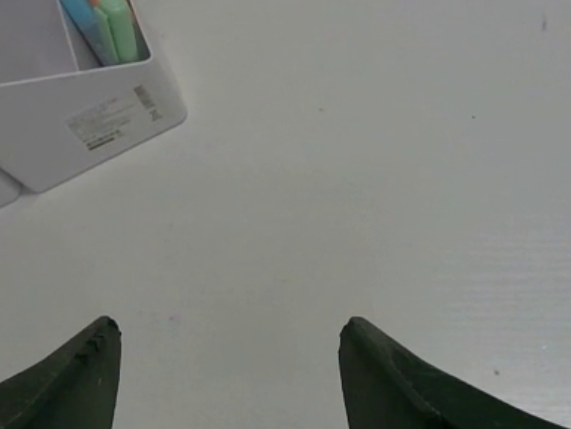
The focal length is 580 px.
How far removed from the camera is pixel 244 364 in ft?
1.176

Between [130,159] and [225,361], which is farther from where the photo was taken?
[130,159]

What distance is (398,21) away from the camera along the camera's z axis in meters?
0.450

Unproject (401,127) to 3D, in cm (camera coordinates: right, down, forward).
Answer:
(7.8, -5.9, 40.9)

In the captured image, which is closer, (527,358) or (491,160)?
(527,358)

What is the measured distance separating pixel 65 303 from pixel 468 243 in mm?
276

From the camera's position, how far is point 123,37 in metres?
0.372

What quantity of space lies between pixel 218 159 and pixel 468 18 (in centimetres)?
20.7

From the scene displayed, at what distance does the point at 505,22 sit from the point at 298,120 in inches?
6.29

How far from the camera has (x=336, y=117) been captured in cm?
42.5

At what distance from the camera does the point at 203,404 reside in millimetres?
353

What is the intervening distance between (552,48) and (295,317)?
0.252 metres

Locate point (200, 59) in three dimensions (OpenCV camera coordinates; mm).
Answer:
(-70, -126, 478)

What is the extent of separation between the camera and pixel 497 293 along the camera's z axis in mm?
346

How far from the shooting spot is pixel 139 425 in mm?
355

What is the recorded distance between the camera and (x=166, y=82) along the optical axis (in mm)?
417

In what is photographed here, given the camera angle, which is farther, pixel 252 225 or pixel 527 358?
pixel 252 225

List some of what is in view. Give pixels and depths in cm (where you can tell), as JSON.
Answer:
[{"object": "pale organiser", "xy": [53, 126], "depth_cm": 40.1}, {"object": "bench", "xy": [422, 148], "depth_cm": 39.9}, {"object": "stationery", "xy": [93, 6]}]
